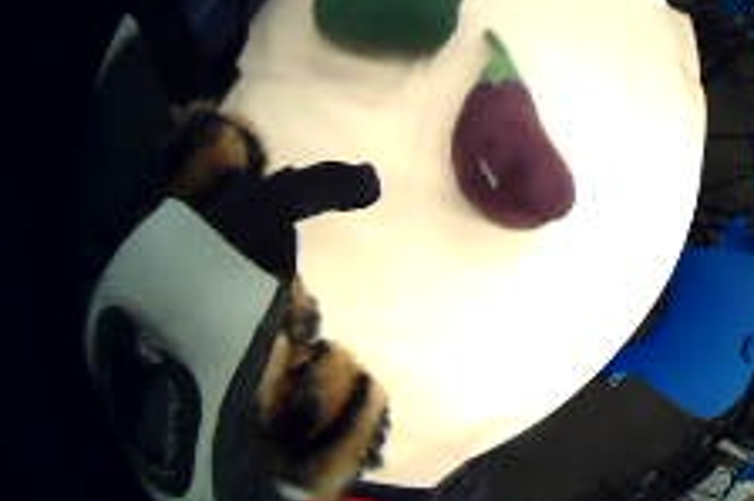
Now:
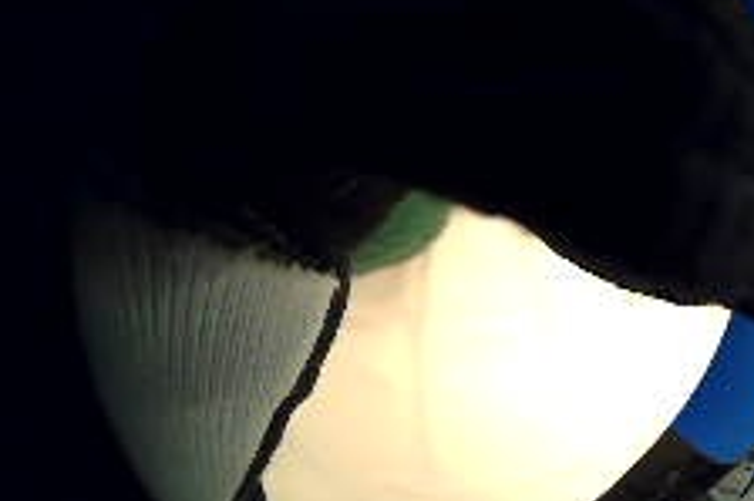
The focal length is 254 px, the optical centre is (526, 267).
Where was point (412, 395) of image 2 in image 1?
[403, 180]
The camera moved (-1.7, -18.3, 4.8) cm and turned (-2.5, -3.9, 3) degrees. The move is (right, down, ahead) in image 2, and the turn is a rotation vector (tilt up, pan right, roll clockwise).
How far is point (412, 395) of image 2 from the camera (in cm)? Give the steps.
In image 1: (403, 180)
Lens distortion: too large to triangulate
Depth ≈ 17.2 cm
